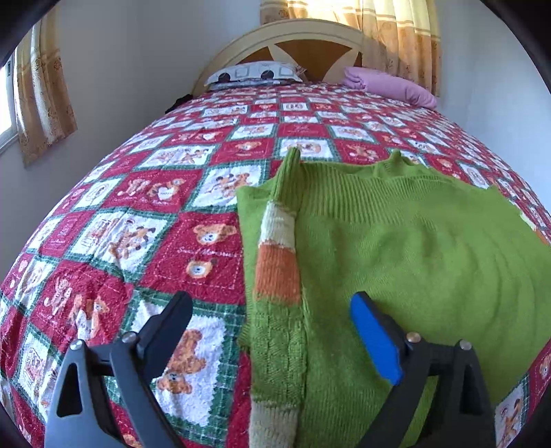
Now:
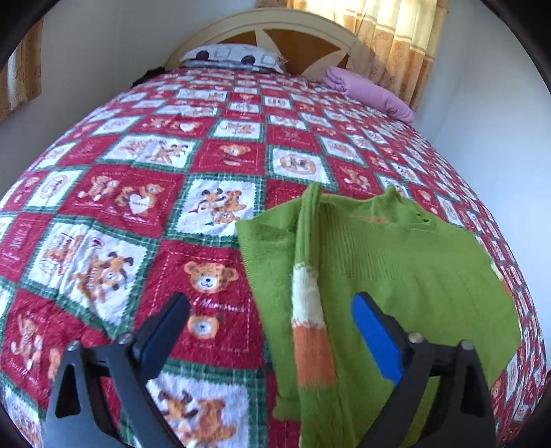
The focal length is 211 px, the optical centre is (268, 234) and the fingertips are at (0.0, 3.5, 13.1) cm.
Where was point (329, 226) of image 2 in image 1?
[315, 180]
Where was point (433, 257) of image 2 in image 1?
[447, 207]
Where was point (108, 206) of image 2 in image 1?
[140, 198]
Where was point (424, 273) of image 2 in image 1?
[433, 220]
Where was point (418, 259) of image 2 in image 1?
[427, 208]
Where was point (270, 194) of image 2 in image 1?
[273, 171]
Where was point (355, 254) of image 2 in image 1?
[345, 201]
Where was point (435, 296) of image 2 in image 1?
[448, 242]
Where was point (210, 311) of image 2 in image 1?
[207, 257]
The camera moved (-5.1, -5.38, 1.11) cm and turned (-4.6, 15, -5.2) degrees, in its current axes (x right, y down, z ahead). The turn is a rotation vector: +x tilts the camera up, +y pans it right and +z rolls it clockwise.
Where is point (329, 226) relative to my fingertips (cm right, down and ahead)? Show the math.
Same point in image 1: (315, 180)
Lens distortion: small
With the camera's turn undone = (315, 180) rotated by (4.6, -15, 5.2) degrees = (265, 165)
Parallax in x = 265 − 329 = -64 px
Pixels from centre = 265 − 268 = -3 px
Depth = (focal length × move right − pixels from centre × move ahead) ÷ parallax = (211 × (-5.1) − (-3) × 1.11) ÷ (-64) = (-1076.1 − (-3.33)) ÷ (-64) = -1072.77 ÷ (-64) = 16.8 cm
Right of the camera = (x − centre x) × depth ÷ focal length = (329 − 268) × 16.8 ÷ 211 = 4.9 cm
Down from the camera = (y − centre y) × depth ÷ focal length = (226 − 234) × 16.8 ÷ 211 = -0.6 cm
From the fingertips = (right, down, depth) − fingertips = (4.9, -0.6, 16.8) − (0.0, 3.5, 13.1) = (4.9, -4.1, 3.7) cm
If I closed now, would that point be between the fingertips? no
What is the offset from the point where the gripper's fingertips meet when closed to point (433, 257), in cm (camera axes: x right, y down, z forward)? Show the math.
Same point in image 1: (447, 207)
Lens distortion: large, but it has little effect on this depth
With the camera's turn undone = (447, 207) rotated by (4.6, -15, 5.2) degrees = (371, 207)
Parallax in x = 371 − 433 = -62 px
Pixels from centre = 371 − 268 = 103 px
Depth = (focal length × move right − pixels from centre × move ahead) ÷ parallax = (211 × (-5.1) − 103 × 1.11) ÷ (-62) = (-1076.1 − 114.33) ÷ (-62) = -1190.43 ÷ (-62) = 19.2 cm
Right of the camera ≈ 19.4 cm
Down from the camera ≈ 2.7 cm
From the fingertips = (right, down, depth) − fingertips = (19.4, 2.7, 19.2) − (0.0, 3.5, 13.1) = (19.4, -0.8, 6.1) cm
If I closed now, would that point be between the fingertips? no
